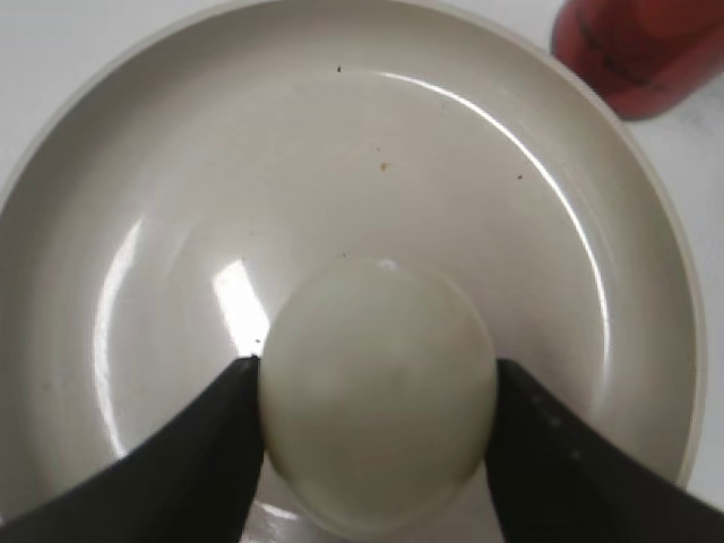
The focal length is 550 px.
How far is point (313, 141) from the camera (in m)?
0.176
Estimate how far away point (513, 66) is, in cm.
17.3
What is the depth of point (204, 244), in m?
0.171
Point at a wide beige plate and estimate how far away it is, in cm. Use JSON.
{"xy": [283, 138], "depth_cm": 17.6}
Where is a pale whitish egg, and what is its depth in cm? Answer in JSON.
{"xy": [378, 381], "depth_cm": 9.6}
